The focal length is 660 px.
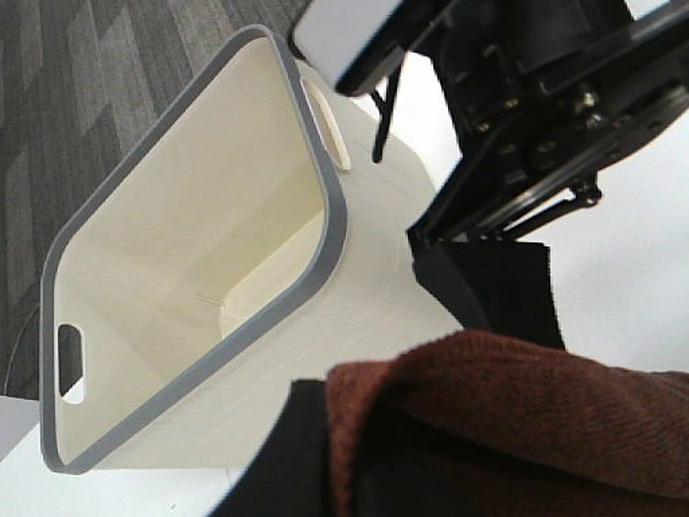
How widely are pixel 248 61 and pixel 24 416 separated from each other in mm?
1208

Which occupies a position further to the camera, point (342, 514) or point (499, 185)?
point (499, 185)

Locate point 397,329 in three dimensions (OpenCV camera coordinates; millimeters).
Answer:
(40, 53, 501)

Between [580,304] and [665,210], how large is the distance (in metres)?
0.087

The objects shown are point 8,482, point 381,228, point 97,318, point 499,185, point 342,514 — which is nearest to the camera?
point 342,514

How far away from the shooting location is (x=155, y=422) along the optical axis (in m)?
0.499

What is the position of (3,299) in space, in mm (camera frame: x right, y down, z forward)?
(-1645, 198, 3184)

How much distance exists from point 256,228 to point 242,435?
0.225 m

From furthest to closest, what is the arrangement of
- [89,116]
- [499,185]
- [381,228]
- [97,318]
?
[89,116], [97,318], [381,228], [499,185]

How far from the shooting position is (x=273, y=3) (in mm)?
2298

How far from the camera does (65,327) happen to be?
65.4 cm

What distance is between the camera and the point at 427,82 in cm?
65.9

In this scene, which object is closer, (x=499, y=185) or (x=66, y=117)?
(x=499, y=185)

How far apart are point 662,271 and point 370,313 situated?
7.91 inches

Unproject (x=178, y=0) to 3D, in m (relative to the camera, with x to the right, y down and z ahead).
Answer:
(-0.705, -1.093, 2.803)

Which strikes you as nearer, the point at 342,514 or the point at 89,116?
the point at 342,514

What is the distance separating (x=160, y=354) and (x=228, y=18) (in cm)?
206.5

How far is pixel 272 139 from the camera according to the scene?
612mm

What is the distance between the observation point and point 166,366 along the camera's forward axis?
0.691 meters

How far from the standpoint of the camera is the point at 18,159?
3.584 m

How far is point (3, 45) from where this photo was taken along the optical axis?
436.2 centimetres

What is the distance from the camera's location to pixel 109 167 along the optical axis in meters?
2.802
